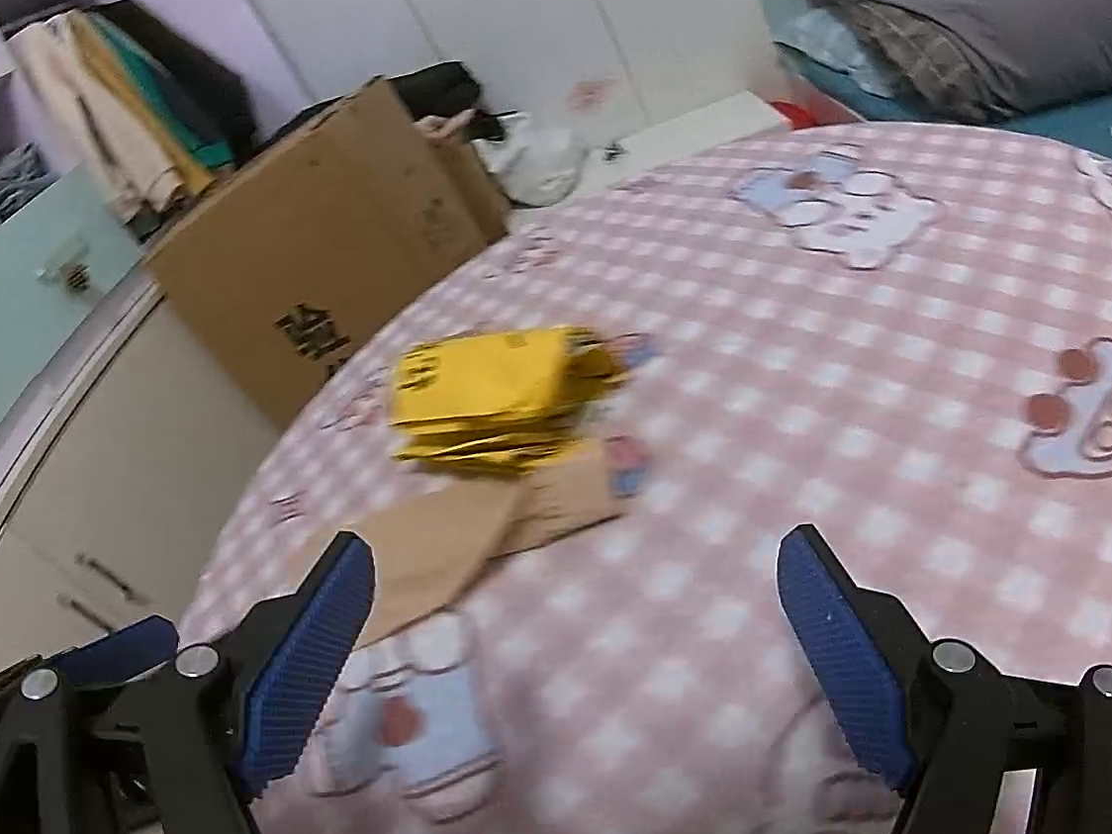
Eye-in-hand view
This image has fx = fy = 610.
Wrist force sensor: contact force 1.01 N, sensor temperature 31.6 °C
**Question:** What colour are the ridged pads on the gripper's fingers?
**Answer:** The ridged pads are blue.

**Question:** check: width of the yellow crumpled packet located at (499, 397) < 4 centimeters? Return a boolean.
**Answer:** false

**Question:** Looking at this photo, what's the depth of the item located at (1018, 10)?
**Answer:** roughly 62.5 centimeters

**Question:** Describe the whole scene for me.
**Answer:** A gripper is held over a pink and white checked surface printed with cartoon animals, with a yellow packet and a flat piece of brown card lying on it. Behind it are a large cardboard box, pale cabinets and a pile of clothes or fabric. Grey and plaid fabric can be seen at the top right.

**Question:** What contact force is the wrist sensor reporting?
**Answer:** 1.01 N

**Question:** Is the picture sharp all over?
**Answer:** No, the picture is somewhat soft and blurry, especially in the background.

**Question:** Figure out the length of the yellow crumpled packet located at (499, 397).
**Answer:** roughly 9.5 centimeters

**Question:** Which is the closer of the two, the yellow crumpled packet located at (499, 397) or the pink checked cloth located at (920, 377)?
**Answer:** the pink checked cloth

